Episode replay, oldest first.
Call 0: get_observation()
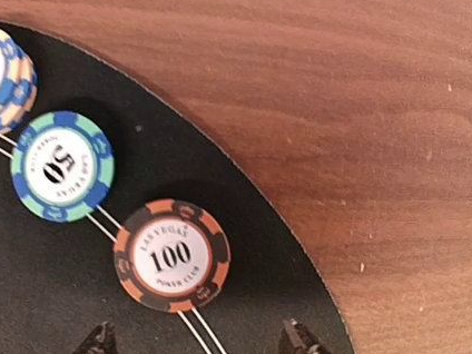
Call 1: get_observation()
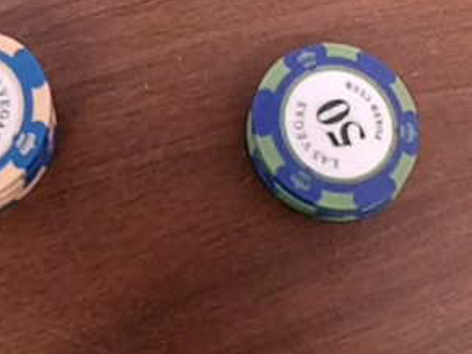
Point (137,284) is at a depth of twelve centimetres.
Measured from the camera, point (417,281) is thirteen centimetres away.
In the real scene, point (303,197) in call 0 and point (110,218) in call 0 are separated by seven centimetres, point to point.
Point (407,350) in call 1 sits thirteen centimetres from the camera.
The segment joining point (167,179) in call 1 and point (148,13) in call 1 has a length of four centimetres.
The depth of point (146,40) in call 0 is fourteen centimetres.
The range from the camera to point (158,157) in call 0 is fourteen centimetres.
